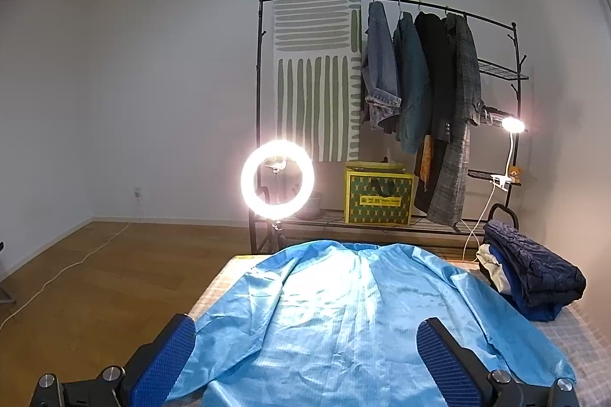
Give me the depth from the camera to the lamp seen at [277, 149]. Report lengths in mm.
~828 mm
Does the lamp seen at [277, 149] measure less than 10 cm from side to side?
nope
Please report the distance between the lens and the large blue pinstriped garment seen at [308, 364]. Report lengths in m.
~0.44 m
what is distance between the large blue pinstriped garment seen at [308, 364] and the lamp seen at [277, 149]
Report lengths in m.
~0.66 m
